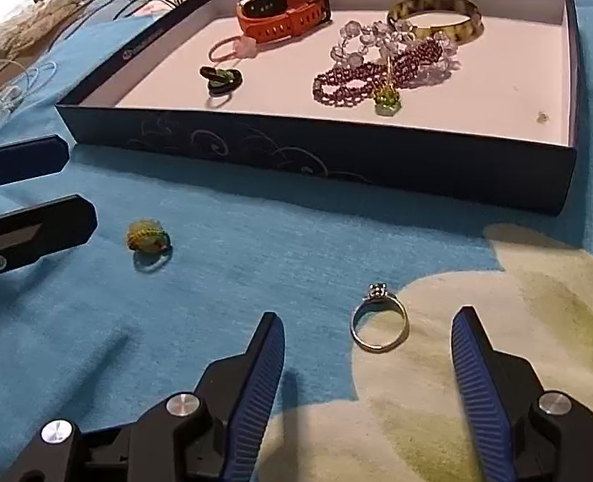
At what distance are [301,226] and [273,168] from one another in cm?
3.7

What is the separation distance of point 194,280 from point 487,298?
107 millimetres

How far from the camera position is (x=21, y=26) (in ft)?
5.52

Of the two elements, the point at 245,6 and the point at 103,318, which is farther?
the point at 245,6

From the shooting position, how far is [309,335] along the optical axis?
0.14m

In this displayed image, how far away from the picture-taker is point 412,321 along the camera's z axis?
132 mm

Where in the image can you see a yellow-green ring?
[147, 236]

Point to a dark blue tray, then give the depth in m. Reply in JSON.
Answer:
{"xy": [320, 156], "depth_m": 0.172}

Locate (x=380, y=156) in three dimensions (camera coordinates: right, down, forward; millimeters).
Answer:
(31, -31, 157)

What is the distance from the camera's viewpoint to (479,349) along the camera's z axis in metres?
0.09

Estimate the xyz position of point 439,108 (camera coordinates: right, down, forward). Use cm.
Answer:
(6.7, -6.3, 19.3)

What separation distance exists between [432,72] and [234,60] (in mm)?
139

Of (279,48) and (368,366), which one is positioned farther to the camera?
(279,48)

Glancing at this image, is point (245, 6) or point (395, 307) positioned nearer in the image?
point (395, 307)

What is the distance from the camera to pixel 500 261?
13.4cm

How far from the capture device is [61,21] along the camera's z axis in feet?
5.96

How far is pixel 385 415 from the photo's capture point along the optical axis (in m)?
0.12

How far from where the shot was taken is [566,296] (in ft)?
0.39

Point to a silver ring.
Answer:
(379, 324)
